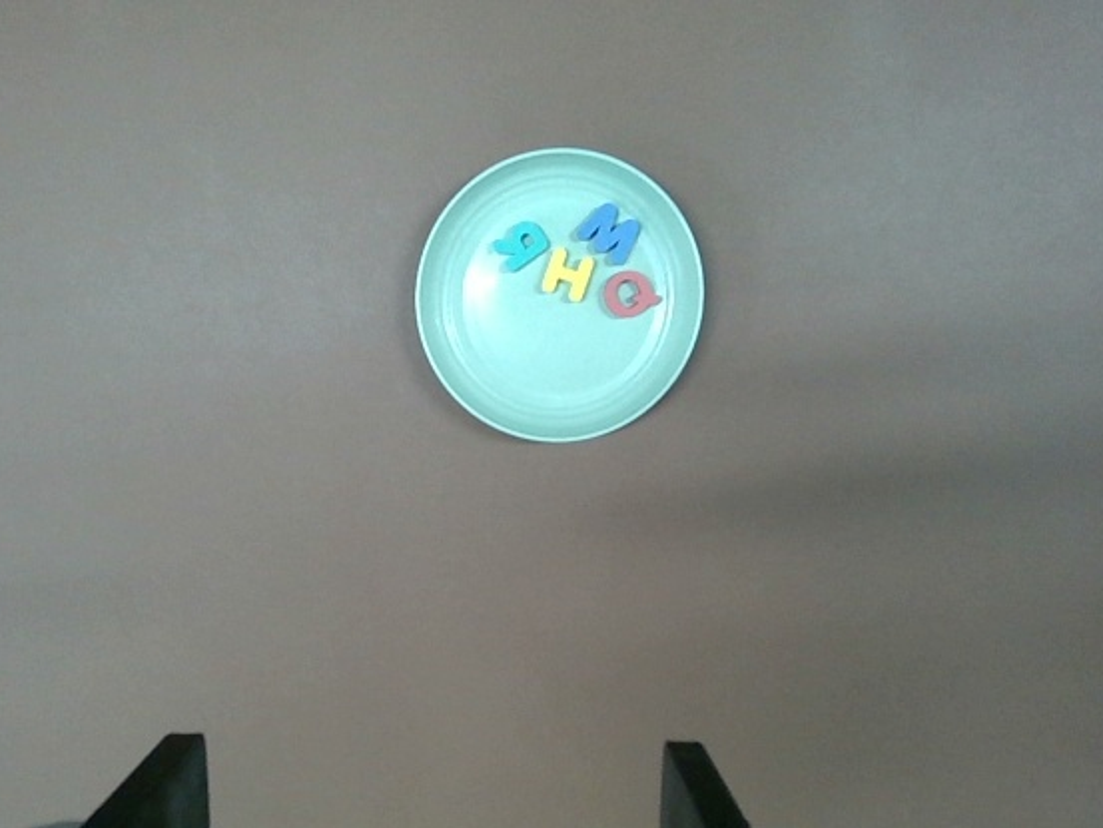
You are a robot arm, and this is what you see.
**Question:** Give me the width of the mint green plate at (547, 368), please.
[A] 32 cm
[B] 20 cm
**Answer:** [B]

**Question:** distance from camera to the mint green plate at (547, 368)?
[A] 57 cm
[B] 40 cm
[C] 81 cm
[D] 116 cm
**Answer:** [A]

